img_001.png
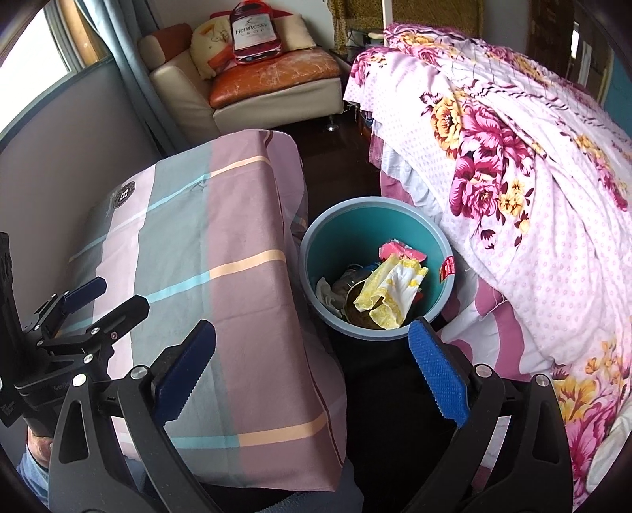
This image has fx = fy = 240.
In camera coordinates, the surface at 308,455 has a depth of 184 mm.
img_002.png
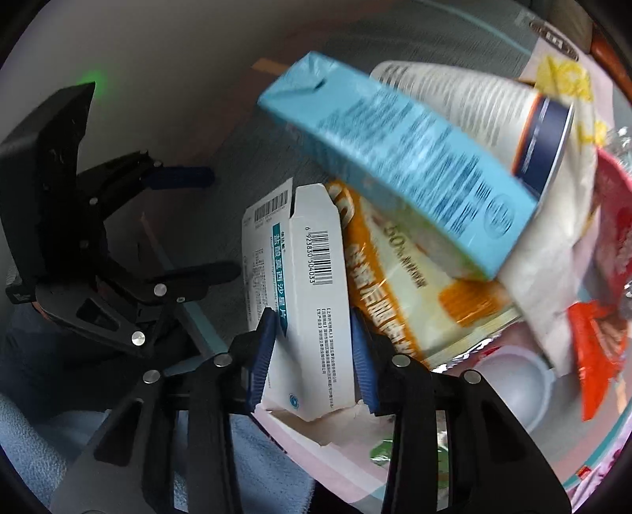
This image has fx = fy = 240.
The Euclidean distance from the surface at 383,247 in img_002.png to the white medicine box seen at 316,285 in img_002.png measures 38 mm.
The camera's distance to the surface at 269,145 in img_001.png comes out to 493 mm.
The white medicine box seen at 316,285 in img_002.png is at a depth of 110 mm.
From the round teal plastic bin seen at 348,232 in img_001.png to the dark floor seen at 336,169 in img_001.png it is 769 mm.
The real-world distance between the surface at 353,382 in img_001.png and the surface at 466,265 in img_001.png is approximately 333 mm.
